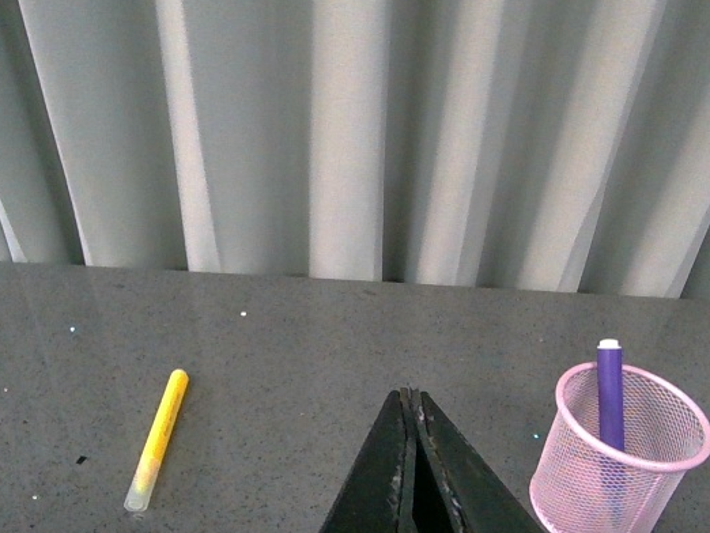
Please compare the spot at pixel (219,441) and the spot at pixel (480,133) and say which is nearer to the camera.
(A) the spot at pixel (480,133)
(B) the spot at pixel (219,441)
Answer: (B) the spot at pixel (219,441)
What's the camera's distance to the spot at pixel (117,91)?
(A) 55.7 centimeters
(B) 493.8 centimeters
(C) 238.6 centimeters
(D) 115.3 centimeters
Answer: (A) 55.7 centimeters
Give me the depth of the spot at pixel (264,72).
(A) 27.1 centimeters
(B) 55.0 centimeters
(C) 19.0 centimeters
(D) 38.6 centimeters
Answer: (B) 55.0 centimeters
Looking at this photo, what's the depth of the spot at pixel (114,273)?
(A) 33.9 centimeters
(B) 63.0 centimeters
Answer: (B) 63.0 centimeters
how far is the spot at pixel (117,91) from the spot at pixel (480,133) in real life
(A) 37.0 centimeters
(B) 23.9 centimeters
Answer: (A) 37.0 centimeters
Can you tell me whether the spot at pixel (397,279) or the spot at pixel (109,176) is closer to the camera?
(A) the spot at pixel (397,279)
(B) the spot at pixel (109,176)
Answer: (B) the spot at pixel (109,176)
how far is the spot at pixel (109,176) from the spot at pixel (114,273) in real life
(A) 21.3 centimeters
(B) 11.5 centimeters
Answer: (B) 11.5 centimeters
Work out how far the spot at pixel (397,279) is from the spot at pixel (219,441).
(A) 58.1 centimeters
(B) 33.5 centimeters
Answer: (B) 33.5 centimeters
